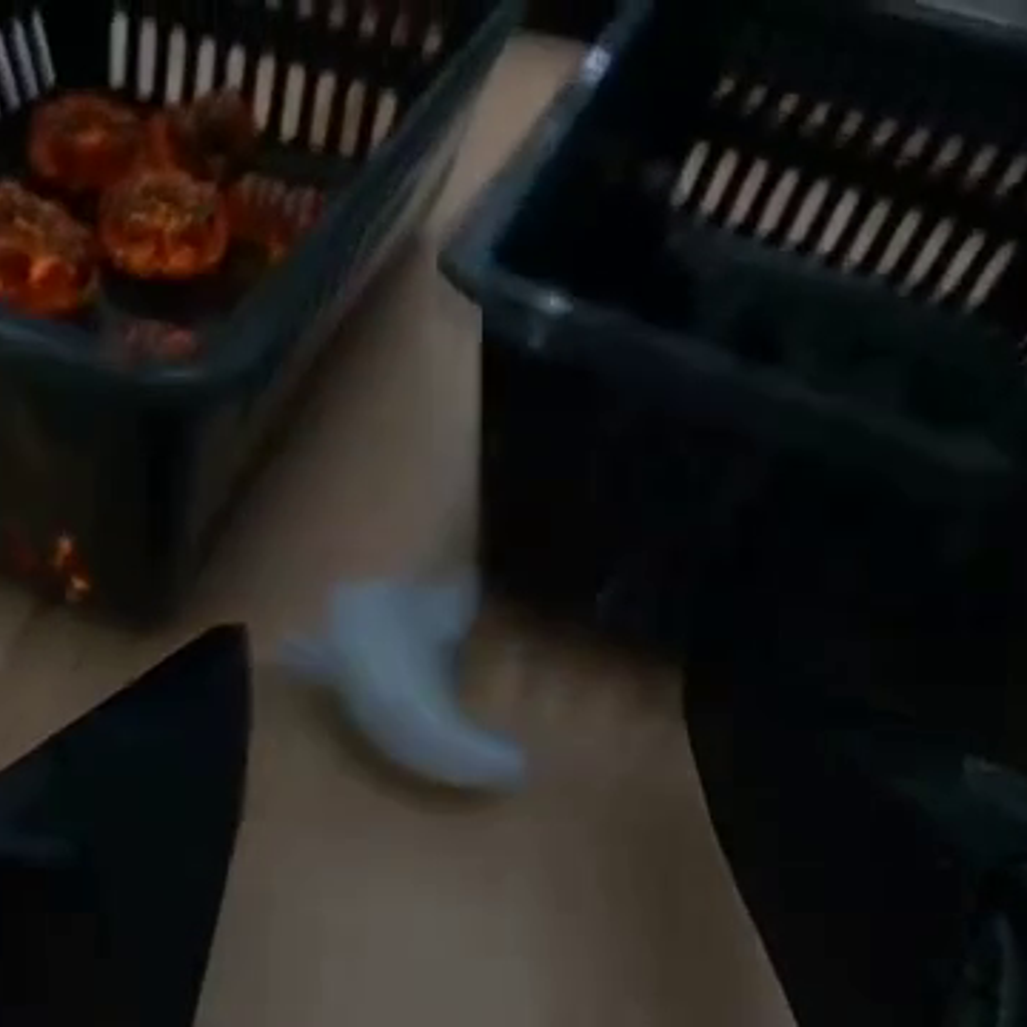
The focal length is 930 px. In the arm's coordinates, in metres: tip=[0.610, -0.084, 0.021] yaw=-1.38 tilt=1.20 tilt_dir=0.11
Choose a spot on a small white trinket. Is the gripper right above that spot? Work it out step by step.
Small white trinket: pixel (403, 688)
Where the gripper would land: (487, 729)
Gap right in the image: about -0.013 m
Gap up in the image: about -0.002 m
Image right, in the arm's axes = (cos(yaw), sin(yaw)) = (cos(-1.38), sin(-1.38)) = (0.190, -0.982)
Image up, in the arm's axes = (-sin(yaw), cos(yaw)) = (0.982, 0.190)
Move = gap right * image right + gap up * image up = -0.013 * (0.190, -0.982) + (-0.002) * (0.982, 0.190) = (-0.004, 0.012) m
Target = tip + move = (0.610, -0.084) + (-0.004, 0.012) = (0.606, -0.072) m
Distance to move = sqrt((-0.004)^2 + 0.012^2) = 0.013 m
Lined up (within 0.02 m)? 0.013 < 0.02, so yes
